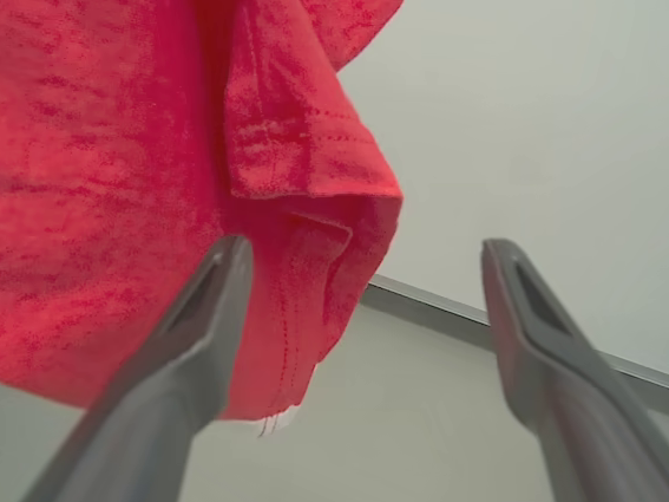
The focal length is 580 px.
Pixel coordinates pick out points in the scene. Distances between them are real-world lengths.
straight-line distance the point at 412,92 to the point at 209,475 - 43.9 cm.
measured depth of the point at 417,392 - 69.0 cm.
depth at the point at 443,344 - 75.2 cm.
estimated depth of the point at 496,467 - 61.9 cm.
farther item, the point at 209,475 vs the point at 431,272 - The point at 431,272.
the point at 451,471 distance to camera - 61.1 cm.
